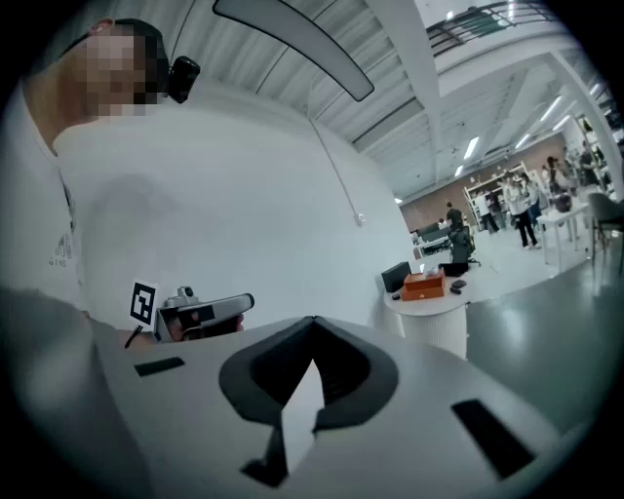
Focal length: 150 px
Q: As seen in the photo, which lies farther from the camera: the surface at 278,143 or the surface at 380,145?
A: the surface at 380,145
Q: depth of the surface at 342,151
A: 1.47 m
Q: Which one is less deep in the scene, the surface at 268,209 or the surface at 182,296?
A: the surface at 182,296
Q: depth from camera for the surface at 414,144
A: 2.18 m
Q: i need the depth for the surface at 415,262
A: 1.40 m
